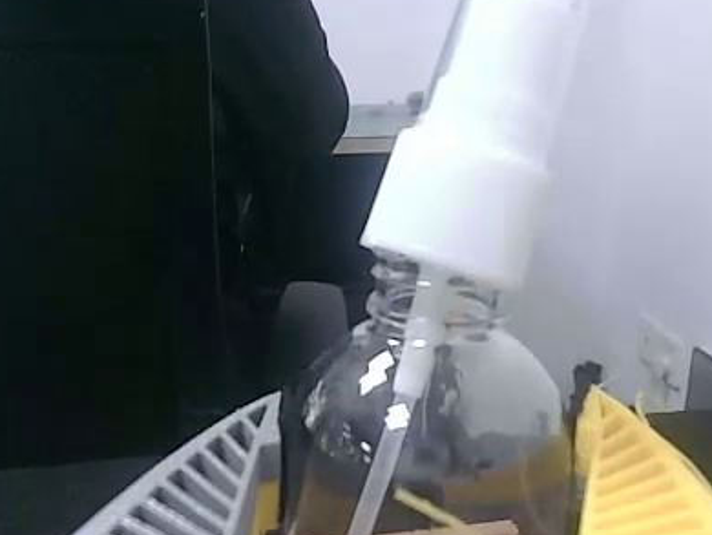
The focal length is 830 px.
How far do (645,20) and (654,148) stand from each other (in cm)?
20.4

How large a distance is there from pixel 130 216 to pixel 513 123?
382mm

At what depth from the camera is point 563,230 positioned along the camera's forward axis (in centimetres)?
160.3

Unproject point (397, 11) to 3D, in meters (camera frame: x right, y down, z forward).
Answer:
(0.076, -0.475, 1.530)

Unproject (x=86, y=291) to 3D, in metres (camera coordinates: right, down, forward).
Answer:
(-0.152, 0.013, 0.478)

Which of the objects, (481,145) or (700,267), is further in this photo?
(700,267)

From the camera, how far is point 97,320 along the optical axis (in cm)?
48.7

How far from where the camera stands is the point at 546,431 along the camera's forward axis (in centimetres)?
11.8

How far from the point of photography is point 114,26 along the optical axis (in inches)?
16.37

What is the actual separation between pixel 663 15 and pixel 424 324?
4.246 ft

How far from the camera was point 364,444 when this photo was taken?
0.11m

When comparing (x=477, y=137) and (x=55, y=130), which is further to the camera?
(x=55, y=130)

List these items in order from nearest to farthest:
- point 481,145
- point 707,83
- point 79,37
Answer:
point 481,145 < point 79,37 < point 707,83

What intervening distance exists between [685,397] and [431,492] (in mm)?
1363

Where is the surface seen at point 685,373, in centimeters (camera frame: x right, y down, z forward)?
(54.0, 17.4, 133.8)

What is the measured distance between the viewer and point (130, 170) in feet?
1.49

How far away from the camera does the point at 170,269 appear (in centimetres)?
48.5

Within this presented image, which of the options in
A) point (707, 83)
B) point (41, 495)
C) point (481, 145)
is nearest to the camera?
point (481, 145)

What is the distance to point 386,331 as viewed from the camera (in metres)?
0.12

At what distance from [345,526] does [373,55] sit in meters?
1.51

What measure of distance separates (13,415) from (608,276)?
1231 millimetres

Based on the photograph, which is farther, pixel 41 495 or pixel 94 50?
pixel 94 50

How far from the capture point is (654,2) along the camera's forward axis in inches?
50.28
